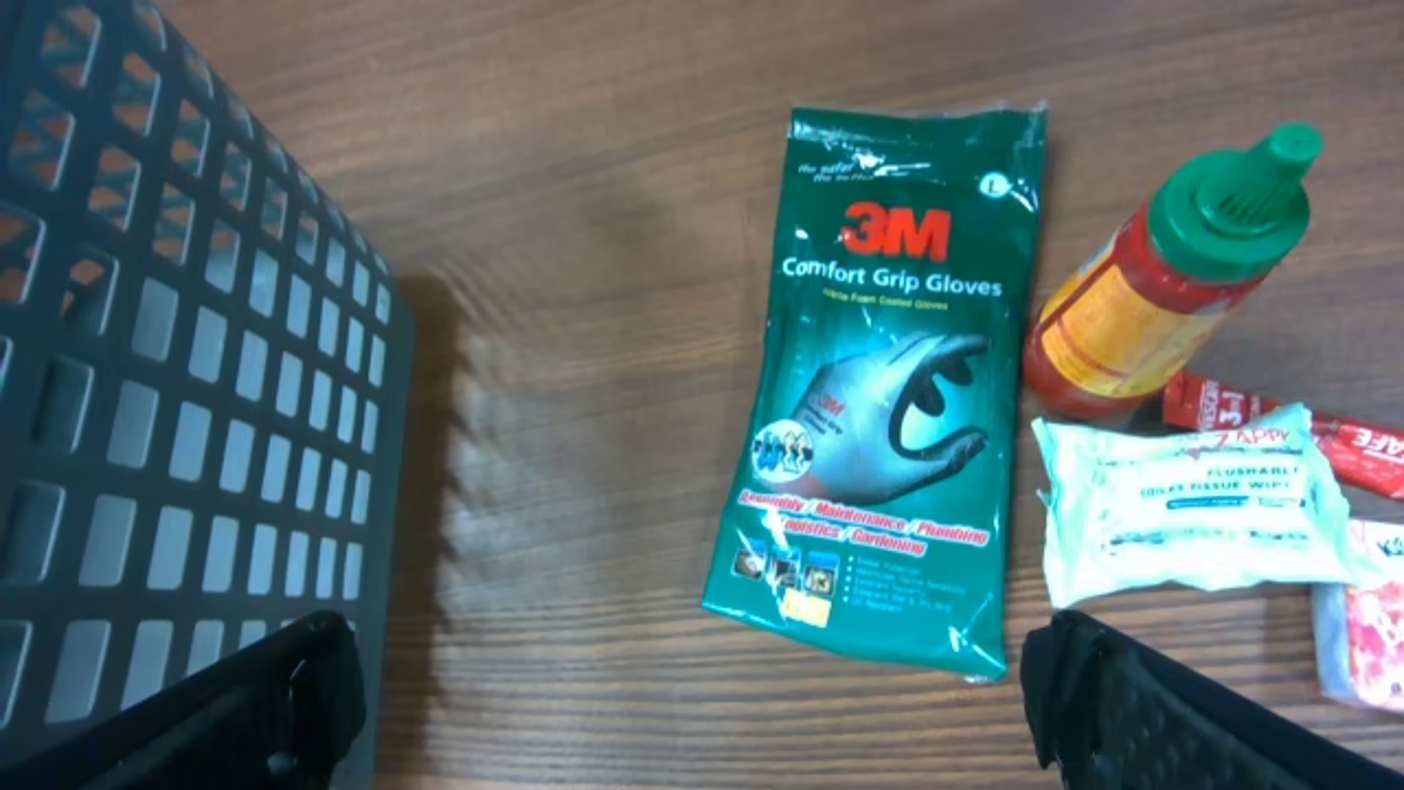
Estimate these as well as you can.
Ranked by vertical place in the image, with rank 1 nearest the top edge, which of the bottle at pixel (1128, 319) or the green glove packet at pixel (865, 514) has the lower-numbered rank?
A) the bottle
B) the green glove packet
Answer: A
Would the claim that the green ribbed lid is smaller than the green glove packet at pixel (865, 514) be incorrect for the real objects?
A) yes
B) no
Answer: B
To carry something from the bottle at pixel (1128, 319) over to the green glove packet at pixel (865, 514), which direction in the camera image does the arm travel, right or left?
A) right
B) left
Answer: B
If we want the green glove packet at pixel (865, 514) and the green ribbed lid less likely to touch, which way should the green glove packet at pixel (865, 514) be nudged sideways in the picture, right or left?
A) right
B) left
Answer: B
Bucketing x into two bins where bin 0 is the right half, which does the bottle at pixel (1128, 319) fall in, column 0 or column 1?
A) column 0
B) column 1
Answer: A
If the gripper is at the image centre, which way, right or left, must it move in the image to reach the white packet at pixel (1212, 512)?
A) right
B) left
Answer: A
